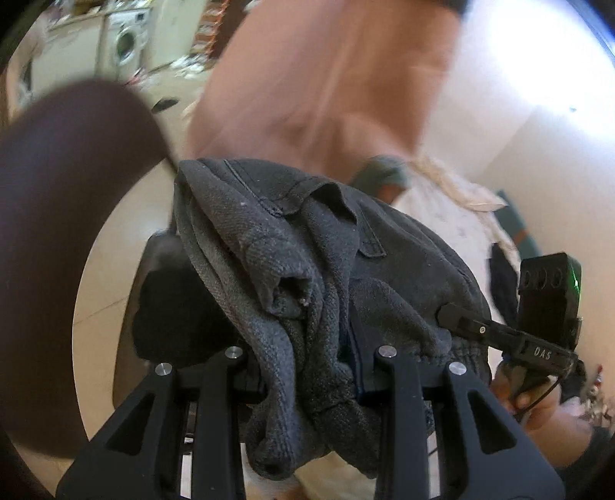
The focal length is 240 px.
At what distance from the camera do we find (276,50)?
0.305 m

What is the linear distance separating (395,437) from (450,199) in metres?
1.234

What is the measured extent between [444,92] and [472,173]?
0.772 metres

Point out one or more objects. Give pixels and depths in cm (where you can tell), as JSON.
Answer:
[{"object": "washing machine", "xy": [123, 39]}, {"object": "folded dark grey pants", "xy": [307, 269]}, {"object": "pink hanging cloth", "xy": [327, 77], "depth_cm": 40.3}]

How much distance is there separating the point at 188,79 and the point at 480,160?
2674 mm

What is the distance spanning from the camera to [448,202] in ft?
3.183

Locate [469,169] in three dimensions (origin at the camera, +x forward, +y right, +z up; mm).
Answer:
(1570, 1346, 640)

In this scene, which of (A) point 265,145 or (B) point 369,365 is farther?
(A) point 265,145

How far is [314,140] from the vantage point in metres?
0.485

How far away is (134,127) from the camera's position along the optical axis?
8.10 inches

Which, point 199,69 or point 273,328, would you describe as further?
point 199,69

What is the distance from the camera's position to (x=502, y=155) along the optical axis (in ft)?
4.478

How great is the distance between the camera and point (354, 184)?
439mm

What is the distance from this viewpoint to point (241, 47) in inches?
11.43

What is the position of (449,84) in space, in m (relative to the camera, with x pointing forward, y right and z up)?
(1.090, 0.949, 1.082)

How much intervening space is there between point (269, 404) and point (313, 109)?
0.514 metres

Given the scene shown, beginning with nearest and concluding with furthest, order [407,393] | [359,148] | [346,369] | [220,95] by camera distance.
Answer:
[407,393] < [346,369] < [220,95] < [359,148]

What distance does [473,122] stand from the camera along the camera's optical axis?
1.260 metres
